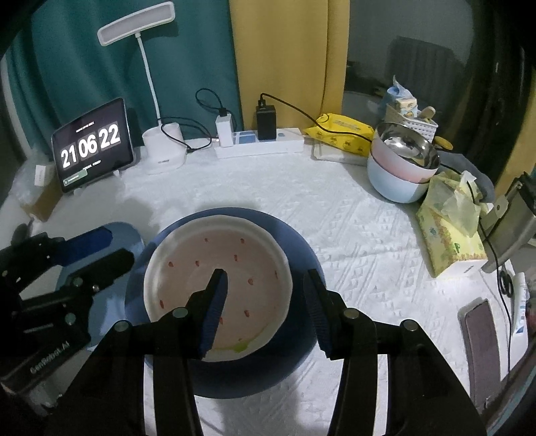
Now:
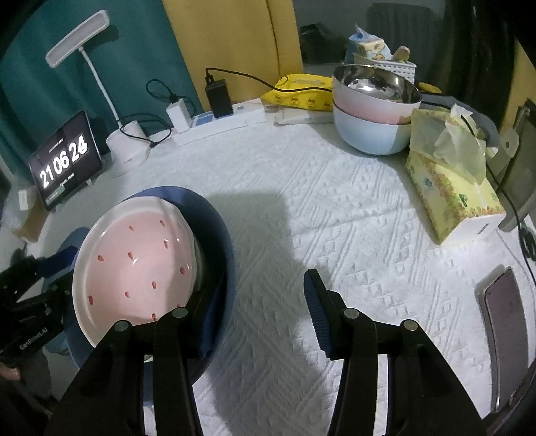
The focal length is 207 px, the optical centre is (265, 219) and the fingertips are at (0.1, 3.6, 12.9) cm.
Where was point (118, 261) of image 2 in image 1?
[187, 268]
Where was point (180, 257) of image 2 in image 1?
[252, 271]
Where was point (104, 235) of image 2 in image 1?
[179, 245]
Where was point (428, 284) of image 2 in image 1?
[425, 305]
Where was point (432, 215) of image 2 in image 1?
[432, 256]
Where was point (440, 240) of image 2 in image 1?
[436, 274]
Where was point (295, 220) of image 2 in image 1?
[333, 248]
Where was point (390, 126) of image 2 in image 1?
[412, 184]
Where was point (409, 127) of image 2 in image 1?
[427, 186]
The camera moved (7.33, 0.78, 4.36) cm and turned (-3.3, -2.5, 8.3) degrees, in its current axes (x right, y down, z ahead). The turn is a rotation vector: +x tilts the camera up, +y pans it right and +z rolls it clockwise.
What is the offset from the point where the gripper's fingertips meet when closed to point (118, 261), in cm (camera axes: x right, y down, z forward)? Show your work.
Same point in image 1: (187, 268)
Lens distortion: too large to triangulate
Depth by eye ≈ 14.8 cm
Right of the camera ≈ -13.1 cm
Down from the camera ≈ 3.7 cm
Offset = (right, down, depth) − fingertips = (-13.1, 3.7, 14.8) − (0.1, 3.6, 12.9) = (-13.2, 0.1, 1.9) cm
Between the fingers? no
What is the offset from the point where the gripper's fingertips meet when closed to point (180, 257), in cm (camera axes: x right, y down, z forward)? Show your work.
Same point in image 1: (252, 271)
Lens distortion: small
Corrected for the turn = (252, 271) rotated by (3.3, 2.5, -8.3) degrees = (268, 259)
Parallax in x = 268 − 180 = 88 px
Pixels from centre = 268 − 265 = 3 px
Depth = (focal length × move right − pixels from centre × move ahead) ÷ parallax = (207 × 7.33 − 3 × 4.36) ÷ 88 = (1517.31 − 13.08) ÷ 88 = 1504.23 ÷ 88 = 17.1 cm
Right of the camera ≈ -7.7 cm
Down from the camera ≈ 3.4 cm
Offset = (right, down, depth) − fingertips = (-7.7, 3.4, 17.1) − (0.1, 3.6, 12.9) = (-7.8, -0.2, 4.2) cm
Between the fingers? no
